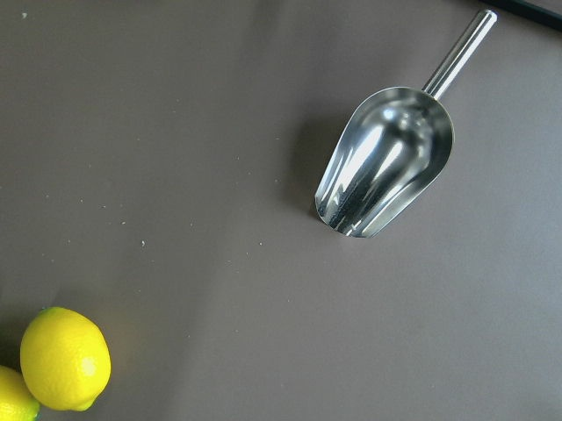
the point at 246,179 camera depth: 40.1 cm.
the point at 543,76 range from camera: 42.1 cm.
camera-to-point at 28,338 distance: 33.5 cm.
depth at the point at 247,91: 40.6 cm.
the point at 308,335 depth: 39.5 cm.
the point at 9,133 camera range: 39.2 cm.
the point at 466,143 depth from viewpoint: 41.3 cm.
